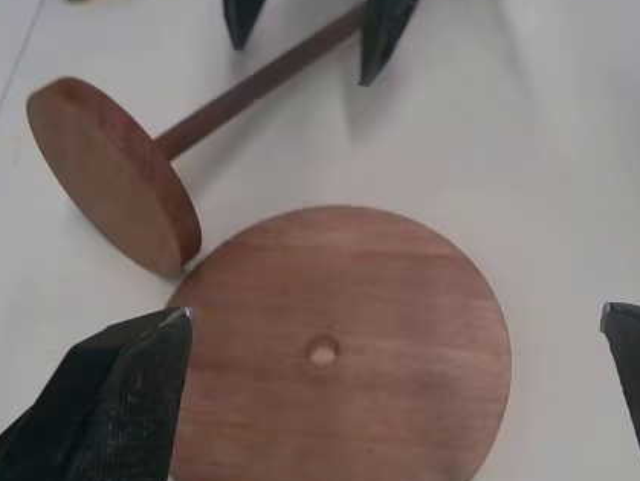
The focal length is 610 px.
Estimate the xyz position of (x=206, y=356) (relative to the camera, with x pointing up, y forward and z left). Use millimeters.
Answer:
(-46, 240, 45)

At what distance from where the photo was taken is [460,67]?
0.329 metres

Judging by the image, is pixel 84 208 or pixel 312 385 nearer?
pixel 312 385

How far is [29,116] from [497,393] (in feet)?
0.711

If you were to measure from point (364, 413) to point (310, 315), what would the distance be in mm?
46

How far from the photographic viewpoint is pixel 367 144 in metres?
0.305

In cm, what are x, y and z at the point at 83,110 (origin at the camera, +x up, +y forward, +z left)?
(4.7, 22.4, 8.5)

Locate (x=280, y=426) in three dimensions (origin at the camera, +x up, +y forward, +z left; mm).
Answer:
(-69, 219, 14)

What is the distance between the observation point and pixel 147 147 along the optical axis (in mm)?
224

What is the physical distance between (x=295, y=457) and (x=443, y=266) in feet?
0.317

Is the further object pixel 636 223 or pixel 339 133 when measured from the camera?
pixel 339 133

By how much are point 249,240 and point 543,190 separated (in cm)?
13.5

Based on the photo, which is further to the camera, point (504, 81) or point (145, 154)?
point (504, 81)

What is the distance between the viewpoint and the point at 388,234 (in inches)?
10.27

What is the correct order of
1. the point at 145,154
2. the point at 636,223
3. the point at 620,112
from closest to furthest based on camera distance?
the point at 145,154 < the point at 636,223 < the point at 620,112

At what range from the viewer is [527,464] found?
0.673 ft

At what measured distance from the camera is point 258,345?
0.783 ft

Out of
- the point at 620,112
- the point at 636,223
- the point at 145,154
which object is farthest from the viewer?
the point at 620,112

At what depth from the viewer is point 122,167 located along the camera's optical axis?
0.228 meters

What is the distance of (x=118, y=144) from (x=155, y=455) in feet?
0.529

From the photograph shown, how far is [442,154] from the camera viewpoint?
0.294 metres

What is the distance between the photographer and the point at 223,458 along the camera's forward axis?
21.6 centimetres

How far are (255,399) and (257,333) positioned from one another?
0.028m
